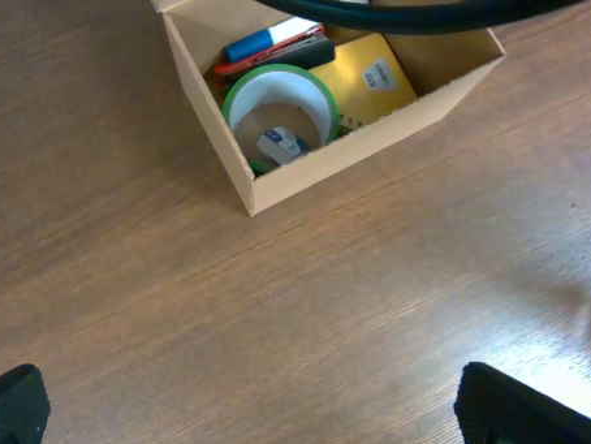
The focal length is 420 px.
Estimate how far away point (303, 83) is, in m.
0.334
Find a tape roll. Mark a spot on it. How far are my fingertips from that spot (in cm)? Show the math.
Where the fingertips would meet: pixel (252, 385), depth ≈ 9.5 cm
Tape roll: pixel (277, 83), depth ≈ 34.4 cm
Forward = object depth - fingertip depth = 34.4 - 9.5 = 24.9 cm
Right of the fingertips ≈ 1.8 cm
Down from the fingertips ≈ -15.7 cm
Straight-line distance = sqrt(forward^2 + right^2 + down^2) = sqrt(24.9^2 + 1.8^2 + (-15.7)^2) = 29.5 cm
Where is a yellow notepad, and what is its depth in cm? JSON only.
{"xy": [365, 78], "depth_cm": 36.0}
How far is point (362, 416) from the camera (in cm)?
33.8
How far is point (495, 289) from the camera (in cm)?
35.4
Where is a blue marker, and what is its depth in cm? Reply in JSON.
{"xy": [266, 38], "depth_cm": 34.7}
